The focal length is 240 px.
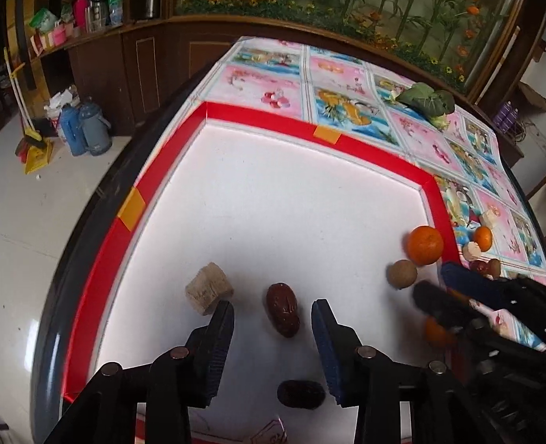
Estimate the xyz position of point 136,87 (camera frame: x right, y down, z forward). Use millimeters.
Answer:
(-756, -776, 1056)

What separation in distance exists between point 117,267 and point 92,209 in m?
0.078

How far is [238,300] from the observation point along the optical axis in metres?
0.140

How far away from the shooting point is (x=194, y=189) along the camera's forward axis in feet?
0.595

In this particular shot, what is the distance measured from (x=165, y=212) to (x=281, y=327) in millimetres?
113

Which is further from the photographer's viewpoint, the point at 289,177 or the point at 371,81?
the point at 371,81

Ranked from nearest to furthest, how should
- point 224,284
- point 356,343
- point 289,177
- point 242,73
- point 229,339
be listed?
point 356,343 < point 229,339 < point 224,284 < point 289,177 < point 242,73

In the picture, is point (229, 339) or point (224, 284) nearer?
point (229, 339)

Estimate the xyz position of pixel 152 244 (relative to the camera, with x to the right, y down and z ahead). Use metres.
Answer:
(-0.082, 0.014, 0.150)

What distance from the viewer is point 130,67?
0.932m

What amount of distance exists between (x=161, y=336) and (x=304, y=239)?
0.117 m

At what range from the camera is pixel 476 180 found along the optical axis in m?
0.326

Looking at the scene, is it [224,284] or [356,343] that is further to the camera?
[224,284]

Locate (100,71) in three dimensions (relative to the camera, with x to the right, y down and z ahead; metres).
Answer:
(-0.940, -0.863, 0.887)

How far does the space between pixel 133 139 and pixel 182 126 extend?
8.8 cm

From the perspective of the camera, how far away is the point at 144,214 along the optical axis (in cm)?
15.4

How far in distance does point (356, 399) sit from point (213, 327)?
0.202ft

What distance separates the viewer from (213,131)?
0.225 metres

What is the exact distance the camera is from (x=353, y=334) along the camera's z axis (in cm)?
8.5

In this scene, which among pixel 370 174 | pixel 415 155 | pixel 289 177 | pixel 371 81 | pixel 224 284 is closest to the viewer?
pixel 224 284

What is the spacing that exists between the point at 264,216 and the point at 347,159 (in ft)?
0.391

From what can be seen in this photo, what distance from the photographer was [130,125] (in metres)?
1.217

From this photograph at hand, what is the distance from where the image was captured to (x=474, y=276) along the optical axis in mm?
110
